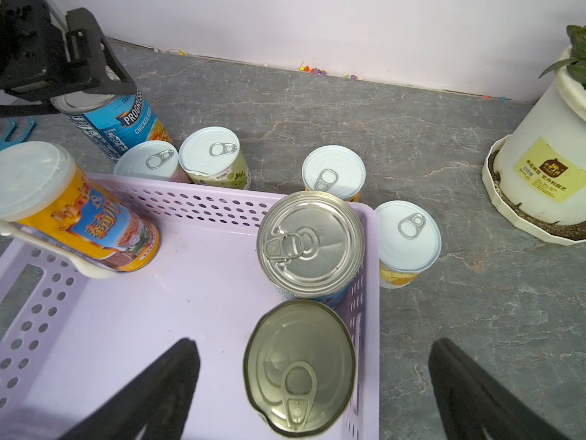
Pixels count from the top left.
In this image, the depth of the basket at <193, 198> is roughly 27.5 centimeters.
In camera coordinates, the orange-labelled can at <65, 216> has a depth of 21.2 centimeters.
The estimated distance from the basket at <193, 198> to the orange-labelled can at <65, 216> is 10.0 centimeters.
Depth-wise, pixel <463, 79> exceeds pixel <106, 97> by 10.4 centimeters.
Measured in 3D, the distance from pixel <235, 235> to pixel <82, 409> is 20.8 centimeters.
Pixel <106, 97> and pixel <388, 272> are 36.0 centimeters apart.
